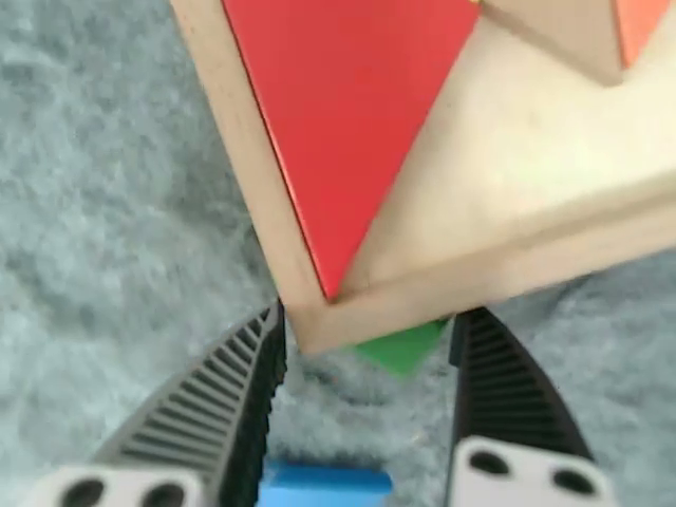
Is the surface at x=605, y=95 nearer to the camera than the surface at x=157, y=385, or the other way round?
the surface at x=605, y=95
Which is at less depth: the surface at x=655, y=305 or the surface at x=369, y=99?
the surface at x=369, y=99
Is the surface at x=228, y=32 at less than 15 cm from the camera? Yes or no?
yes
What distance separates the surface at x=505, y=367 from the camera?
9.7 cm
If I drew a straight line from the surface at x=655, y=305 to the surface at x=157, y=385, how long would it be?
14.3 cm
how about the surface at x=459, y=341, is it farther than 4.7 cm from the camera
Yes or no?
yes
